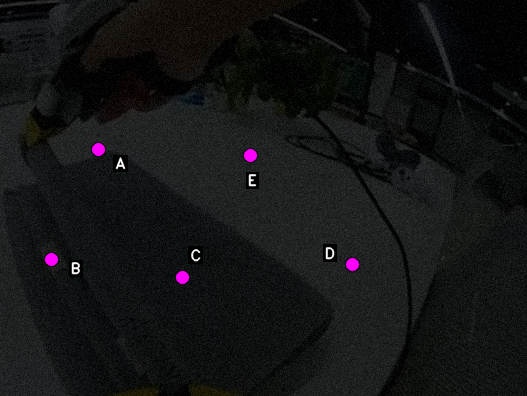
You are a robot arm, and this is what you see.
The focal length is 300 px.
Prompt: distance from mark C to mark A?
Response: Approximately 368 millimeters.

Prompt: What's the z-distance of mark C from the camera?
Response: 212 millimeters or so.

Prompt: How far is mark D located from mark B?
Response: About 311 millimeters apart.

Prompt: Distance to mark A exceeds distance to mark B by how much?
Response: Mark A is farther by 266 millimeters.

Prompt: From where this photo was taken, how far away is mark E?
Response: Its depth is about 601 millimeters.

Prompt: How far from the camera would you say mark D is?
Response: Maybe 335 millimeters.

